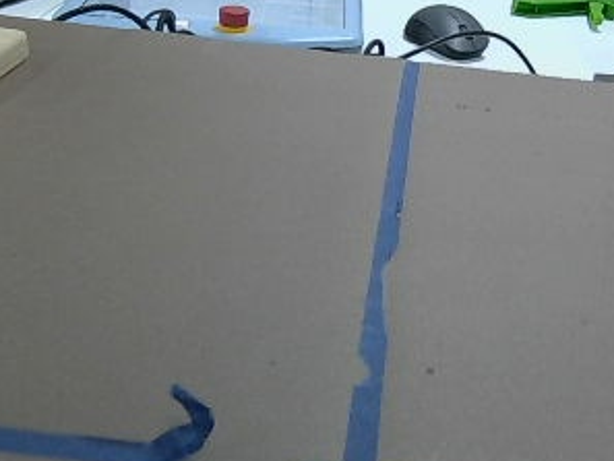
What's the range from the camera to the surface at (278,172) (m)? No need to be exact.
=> 0.47 meters
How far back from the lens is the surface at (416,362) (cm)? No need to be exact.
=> 34 centimeters
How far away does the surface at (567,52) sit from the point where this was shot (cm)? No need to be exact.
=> 103 centimeters
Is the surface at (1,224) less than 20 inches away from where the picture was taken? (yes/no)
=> Yes
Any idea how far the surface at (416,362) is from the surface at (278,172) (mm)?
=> 158 millimeters
